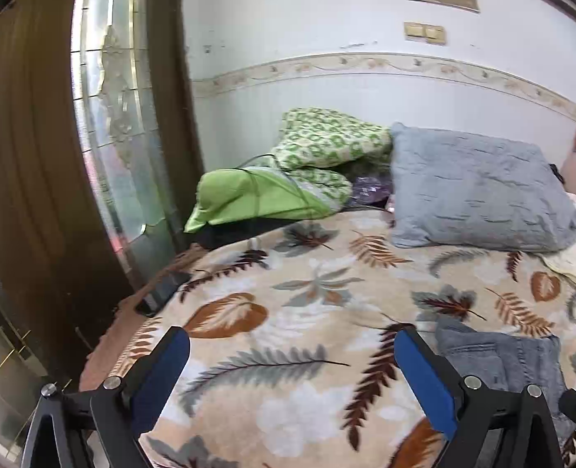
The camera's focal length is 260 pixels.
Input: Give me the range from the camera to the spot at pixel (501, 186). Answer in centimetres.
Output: 50.8
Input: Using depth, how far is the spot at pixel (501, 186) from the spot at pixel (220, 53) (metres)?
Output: 1.246
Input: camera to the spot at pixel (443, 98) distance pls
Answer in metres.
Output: 0.773
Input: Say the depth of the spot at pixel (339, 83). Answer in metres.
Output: 0.899
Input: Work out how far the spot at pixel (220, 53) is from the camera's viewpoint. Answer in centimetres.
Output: 97.0
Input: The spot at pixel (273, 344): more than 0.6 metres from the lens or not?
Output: no
